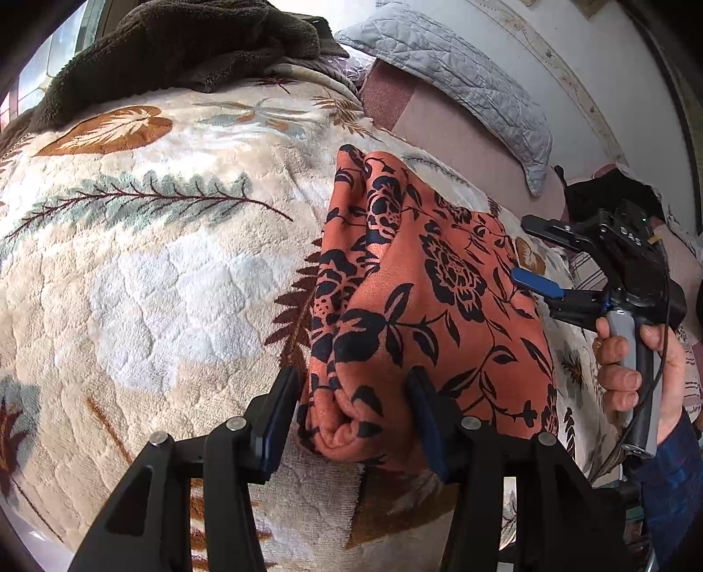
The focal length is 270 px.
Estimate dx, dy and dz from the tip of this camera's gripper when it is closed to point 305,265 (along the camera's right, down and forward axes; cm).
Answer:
(-3.0, -6.0, 4.8)

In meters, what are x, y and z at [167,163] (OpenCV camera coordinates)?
(-0.151, -0.115, 0.162)

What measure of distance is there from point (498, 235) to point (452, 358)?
209 mm

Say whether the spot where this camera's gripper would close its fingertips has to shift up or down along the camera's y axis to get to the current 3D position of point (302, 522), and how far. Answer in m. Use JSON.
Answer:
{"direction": "down", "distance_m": 0.073}

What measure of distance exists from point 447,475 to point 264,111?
38.9cm

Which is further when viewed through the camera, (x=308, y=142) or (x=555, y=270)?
(x=555, y=270)

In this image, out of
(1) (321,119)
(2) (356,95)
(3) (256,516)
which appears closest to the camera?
(3) (256,516)

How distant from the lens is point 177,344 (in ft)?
0.367

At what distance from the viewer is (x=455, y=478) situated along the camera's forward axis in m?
0.063

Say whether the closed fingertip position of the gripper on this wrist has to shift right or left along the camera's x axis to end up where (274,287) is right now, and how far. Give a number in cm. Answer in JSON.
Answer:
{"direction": "left", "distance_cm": 4.5}

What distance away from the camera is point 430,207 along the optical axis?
0.226m

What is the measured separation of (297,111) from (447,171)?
34.5cm

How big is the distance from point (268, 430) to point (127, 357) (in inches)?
3.35

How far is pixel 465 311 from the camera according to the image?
168 millimetres

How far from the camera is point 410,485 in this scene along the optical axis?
0.133m

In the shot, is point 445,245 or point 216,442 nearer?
point 216,442

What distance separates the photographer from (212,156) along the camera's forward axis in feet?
0.602

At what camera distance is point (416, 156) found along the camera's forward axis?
45.1cm

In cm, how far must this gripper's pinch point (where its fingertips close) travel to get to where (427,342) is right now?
4.3

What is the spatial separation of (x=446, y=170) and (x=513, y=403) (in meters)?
0.511

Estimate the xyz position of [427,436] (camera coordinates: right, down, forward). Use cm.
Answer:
(2.7, 4.6, 8.3)

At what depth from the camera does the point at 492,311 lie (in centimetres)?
18.9

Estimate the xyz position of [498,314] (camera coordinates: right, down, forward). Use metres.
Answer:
(0.119, 0.009, 0.192)

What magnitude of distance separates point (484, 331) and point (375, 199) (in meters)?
0.116

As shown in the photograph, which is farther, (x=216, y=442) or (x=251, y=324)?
(x=251, y=324)

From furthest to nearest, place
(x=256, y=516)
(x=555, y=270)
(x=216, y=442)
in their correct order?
(x=555, y=270), (x=256, y=516), (x=216, y=442)

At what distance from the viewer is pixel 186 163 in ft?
0.560
